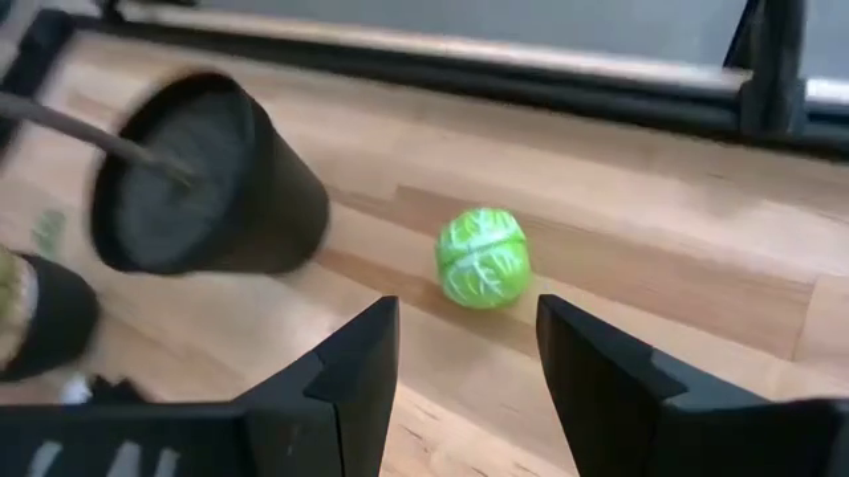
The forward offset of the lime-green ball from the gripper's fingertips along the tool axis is 3.9 inches.
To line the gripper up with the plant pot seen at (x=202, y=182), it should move 5.5 inches to the left and 0.1 inches up.
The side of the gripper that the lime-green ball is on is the right.
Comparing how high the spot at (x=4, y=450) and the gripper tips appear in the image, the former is lower.
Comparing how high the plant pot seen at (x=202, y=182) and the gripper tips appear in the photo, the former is higher.
